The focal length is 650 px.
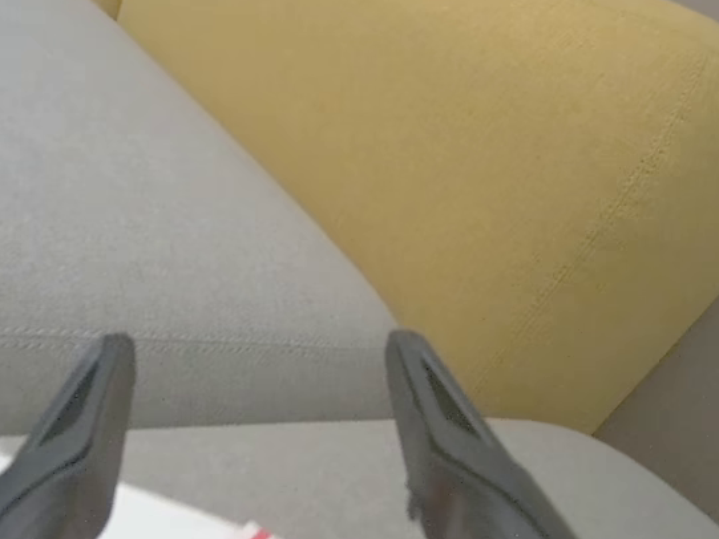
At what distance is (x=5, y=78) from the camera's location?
21.81 inches

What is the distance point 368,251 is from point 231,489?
0.460 m

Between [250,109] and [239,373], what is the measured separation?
547 millimetres

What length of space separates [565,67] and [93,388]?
590mm

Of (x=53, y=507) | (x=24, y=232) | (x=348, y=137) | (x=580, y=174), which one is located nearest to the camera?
(x=53, y=507)

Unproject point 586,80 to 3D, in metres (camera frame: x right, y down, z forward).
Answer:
(0.189, -0.159, 0.590)

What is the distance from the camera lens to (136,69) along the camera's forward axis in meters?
0.847

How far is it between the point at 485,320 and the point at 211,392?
0.285m

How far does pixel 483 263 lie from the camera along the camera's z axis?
623mm

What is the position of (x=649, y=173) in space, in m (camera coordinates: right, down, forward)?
(0.231, -0.077, 0.567)

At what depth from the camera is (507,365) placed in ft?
2.062

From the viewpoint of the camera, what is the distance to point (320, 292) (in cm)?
55.3

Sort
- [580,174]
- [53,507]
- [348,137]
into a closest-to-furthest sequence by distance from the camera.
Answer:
[53,507] < [580,174] < [348,137]

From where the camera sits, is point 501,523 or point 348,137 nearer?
point 501,523

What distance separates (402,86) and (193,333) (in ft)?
1.342

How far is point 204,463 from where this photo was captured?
10.87 inches

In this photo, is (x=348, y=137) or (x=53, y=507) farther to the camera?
(x=348, y=137)

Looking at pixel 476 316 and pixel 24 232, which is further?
pixel 476 316

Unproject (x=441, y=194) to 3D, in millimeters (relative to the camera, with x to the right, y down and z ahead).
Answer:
(78, -72, 659)

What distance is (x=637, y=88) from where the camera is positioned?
57.0 centimetres

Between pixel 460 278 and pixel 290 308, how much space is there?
197mm

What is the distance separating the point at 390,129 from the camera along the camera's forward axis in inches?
28.31

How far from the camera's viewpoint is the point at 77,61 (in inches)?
28.32
